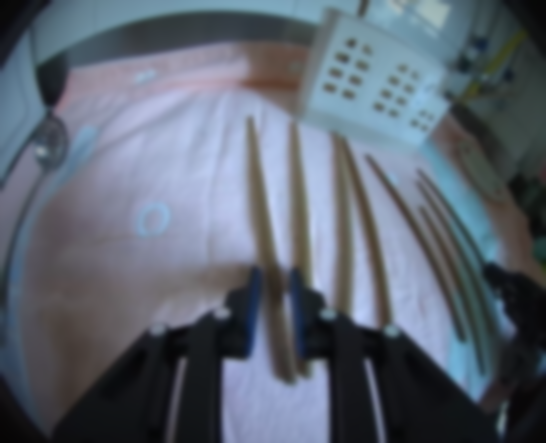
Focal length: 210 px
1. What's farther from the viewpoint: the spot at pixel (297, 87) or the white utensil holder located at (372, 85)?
the spot at pixel (297, 87)
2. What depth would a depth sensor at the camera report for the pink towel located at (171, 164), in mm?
156mm
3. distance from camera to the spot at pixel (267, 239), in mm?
139mm
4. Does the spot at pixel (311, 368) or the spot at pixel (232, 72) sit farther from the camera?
the spot at pixel (232, 72)
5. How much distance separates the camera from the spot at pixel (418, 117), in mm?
195mm
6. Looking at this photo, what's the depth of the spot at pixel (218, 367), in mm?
54mm
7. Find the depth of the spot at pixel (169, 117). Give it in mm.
187mm
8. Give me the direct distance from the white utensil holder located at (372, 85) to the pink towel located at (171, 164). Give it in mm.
213mm
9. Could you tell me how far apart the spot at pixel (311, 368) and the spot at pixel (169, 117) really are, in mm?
257mm
